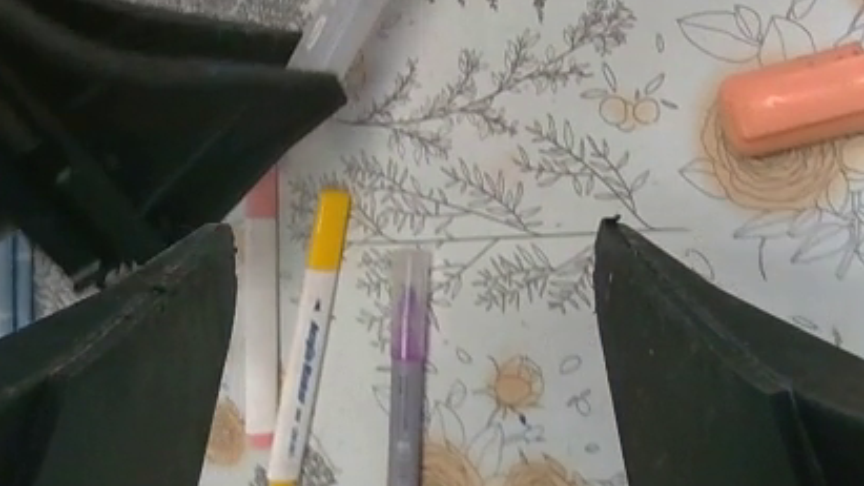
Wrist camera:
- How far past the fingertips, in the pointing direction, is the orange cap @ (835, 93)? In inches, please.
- 2.6 in
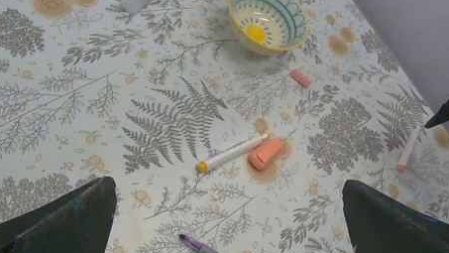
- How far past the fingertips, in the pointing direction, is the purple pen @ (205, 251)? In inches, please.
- 3.4 in
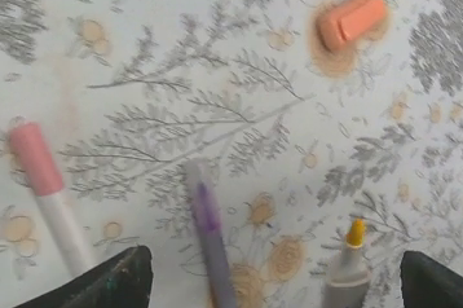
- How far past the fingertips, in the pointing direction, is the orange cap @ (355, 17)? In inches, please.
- 7.9 in
